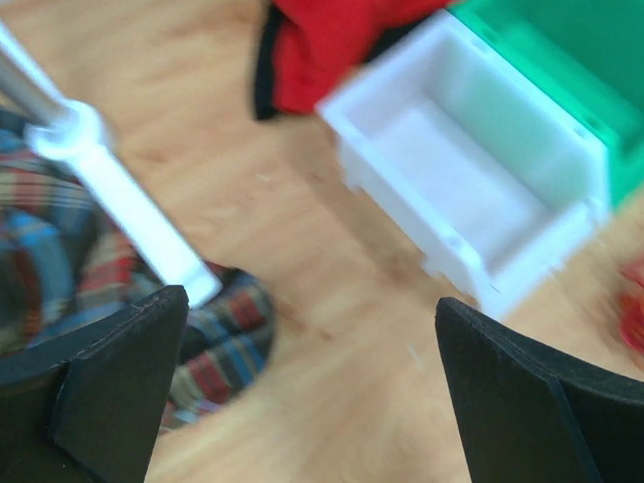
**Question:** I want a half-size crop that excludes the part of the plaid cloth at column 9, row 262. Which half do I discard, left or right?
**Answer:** left

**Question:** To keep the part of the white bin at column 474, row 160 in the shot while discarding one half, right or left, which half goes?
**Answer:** left

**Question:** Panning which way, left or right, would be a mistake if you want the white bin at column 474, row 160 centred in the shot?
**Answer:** left

